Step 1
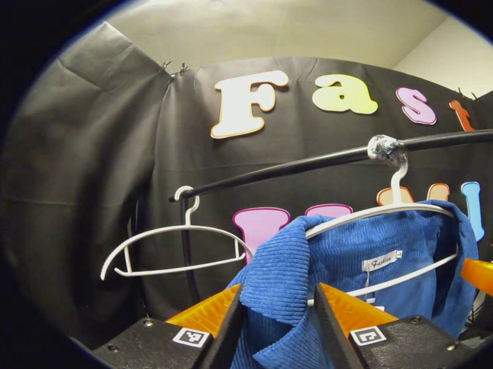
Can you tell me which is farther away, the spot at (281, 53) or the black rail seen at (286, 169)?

The spot at (281, 53)

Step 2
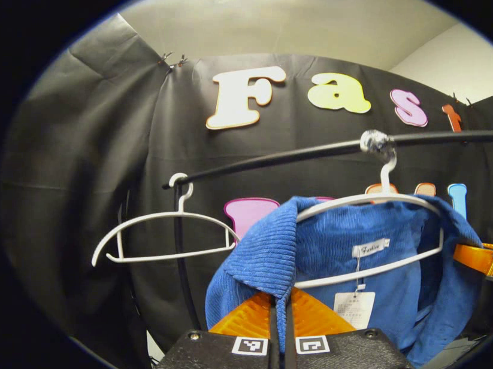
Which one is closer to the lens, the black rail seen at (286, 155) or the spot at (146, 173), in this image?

The black rail seen at (286, 155)

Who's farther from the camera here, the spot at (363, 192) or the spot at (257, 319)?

The spot at (363, 192)

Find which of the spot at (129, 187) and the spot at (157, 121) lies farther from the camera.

The spot at (157, 121)

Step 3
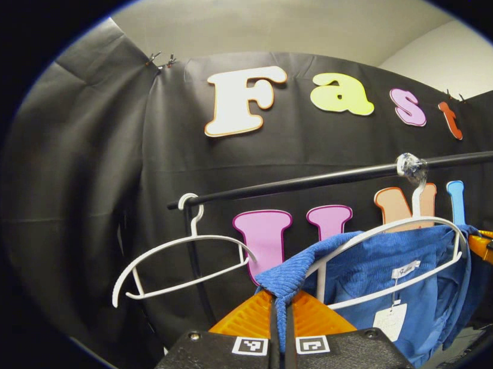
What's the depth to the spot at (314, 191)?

19.7 inches

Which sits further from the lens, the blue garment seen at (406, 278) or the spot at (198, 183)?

The spot at (198, 183)

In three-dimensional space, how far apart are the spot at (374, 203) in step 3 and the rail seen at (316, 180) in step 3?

15.2 inches

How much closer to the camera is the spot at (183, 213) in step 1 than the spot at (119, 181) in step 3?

3.2 inches

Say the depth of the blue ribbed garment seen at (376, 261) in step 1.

6.0 inches

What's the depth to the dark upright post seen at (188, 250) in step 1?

14.2 inches

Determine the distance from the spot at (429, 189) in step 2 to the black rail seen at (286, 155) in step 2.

23.8 inches

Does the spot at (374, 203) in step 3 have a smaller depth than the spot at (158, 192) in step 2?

Yes

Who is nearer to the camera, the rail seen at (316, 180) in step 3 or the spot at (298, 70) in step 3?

The rail seen at (316, 180) in step 3

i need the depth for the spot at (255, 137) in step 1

22.2 inches

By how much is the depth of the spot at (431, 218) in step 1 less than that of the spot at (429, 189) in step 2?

11.4 inches

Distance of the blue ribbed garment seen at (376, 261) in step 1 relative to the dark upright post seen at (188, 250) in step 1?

13.3 inches

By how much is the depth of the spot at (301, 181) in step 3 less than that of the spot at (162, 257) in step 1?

11.5 inches

